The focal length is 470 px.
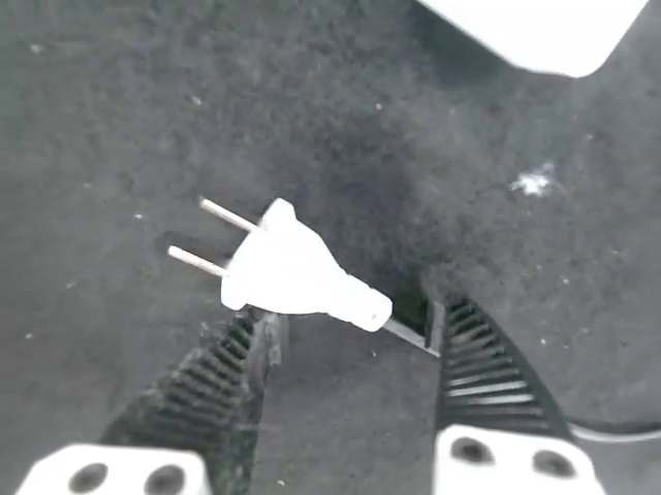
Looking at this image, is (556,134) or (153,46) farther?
(556,134)

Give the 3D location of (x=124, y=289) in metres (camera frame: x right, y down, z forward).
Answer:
(-0.045, 0.011, 0.107)

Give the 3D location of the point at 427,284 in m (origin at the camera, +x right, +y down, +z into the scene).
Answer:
(0.026, 0.011, 0.120)

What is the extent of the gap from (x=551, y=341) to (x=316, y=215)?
8.6 centimetres

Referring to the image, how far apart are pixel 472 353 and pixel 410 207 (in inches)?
1.35

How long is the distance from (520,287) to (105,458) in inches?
4.05

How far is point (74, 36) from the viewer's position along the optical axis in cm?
7.8

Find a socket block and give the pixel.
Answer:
[538,30]

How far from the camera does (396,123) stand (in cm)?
9.5

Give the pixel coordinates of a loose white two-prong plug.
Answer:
(294, 273)

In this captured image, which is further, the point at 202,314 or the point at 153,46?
the point at 202,314

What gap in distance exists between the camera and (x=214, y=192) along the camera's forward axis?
0.097 meters

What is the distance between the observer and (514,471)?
7.2cm

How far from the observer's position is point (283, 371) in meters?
0.129

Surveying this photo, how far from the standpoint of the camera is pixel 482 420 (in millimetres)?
86

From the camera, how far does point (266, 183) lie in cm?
9.8

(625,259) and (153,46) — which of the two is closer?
(153,46)

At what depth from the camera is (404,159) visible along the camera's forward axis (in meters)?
0.100

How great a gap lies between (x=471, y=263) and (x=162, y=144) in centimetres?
7.7
